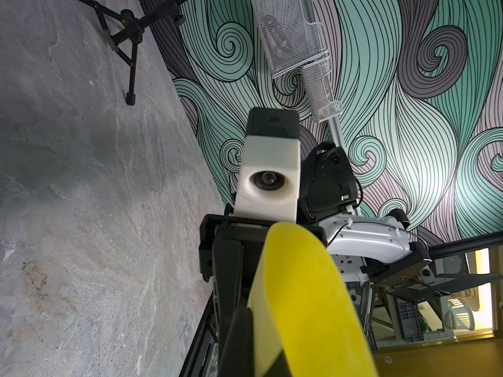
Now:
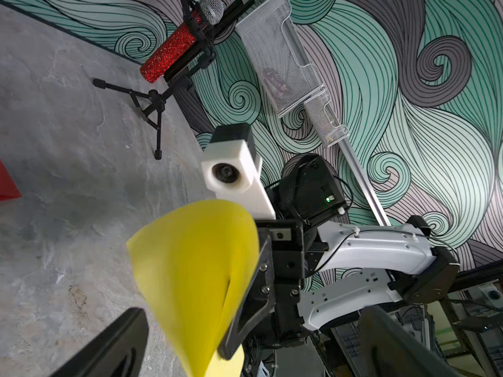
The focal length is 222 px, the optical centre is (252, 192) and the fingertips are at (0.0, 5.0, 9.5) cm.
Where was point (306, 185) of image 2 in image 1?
[323, 180]
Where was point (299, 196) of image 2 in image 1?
[314, 189]
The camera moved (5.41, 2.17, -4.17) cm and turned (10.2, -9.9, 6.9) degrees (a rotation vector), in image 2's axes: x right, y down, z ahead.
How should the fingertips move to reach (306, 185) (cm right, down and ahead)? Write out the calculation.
In image 1: (323, 180)
Lens distortion: small
Without the rotation = (323, 180) rotated by (-10.2, 9.9, -6.9) degrees = (369, 209)
Disparity in x = 369 - 306 = 63 px
Pixels from centre = 369 - 252 = 117 px
Depth = (focal length * move right - pixels from centre * move ahead) / disparity = (222 * 5.41 - 117 * (-4.17)) / 63 = (1201.02 - (-487.89)) / 63 = 1688.91 / 63 = 26.8 cm
Right of the camera = (x - centre x) * depth / focal length = (306 - 252) * 26.8 / 222 = 6.5 cm
Down from the camera = (y - centre y) * depth / focal length = (185 - 192) * 26.8 / 222 = -0.8 cm
Offset = (right, down, depth) - fingertips = (6.5, -0.8, 26.8) - (0.0, 5.0, 9.5) = (6.5, -5.8, 17.3) cm
Would closing now pinch that exact spot? no
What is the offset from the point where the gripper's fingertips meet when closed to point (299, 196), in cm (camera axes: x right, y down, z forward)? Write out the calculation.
In image 1: (314, 189)
Lens distortion: small
Without the rotation = (314, 189) rotated by (-10.2, 9.9, -6.9) degrees = (360, 219)
Disparity in x = 360 - 299 = 61 px
Pixels from centre = 360 - 252 = 108 px
Depth = (focal length * move right - pixels from centre * move ahead) / disparity = (222 * 5.41 - 108 * (-4.17)) / 61 = (1201.02 - (-450.36)) / 61 = 1651.38 / 61 = 27.1 cm
Right of the camera = (x - centre x) * depth / focal length = (299 - 252) * 27.1 / 222 = 5.7 cm
Down from the camera = (y - centre y) * depth / focal length = (196 - 192) * 27.1 / 222 = 0.5 cm
Offset = (right, down, depth) - fingertips = (5.7, 0.5, 27.1) - (0.0, 5.0, 9.5) = (5.7, -4.5, 17.6) cm
Would closing now pinch that exact spot? no
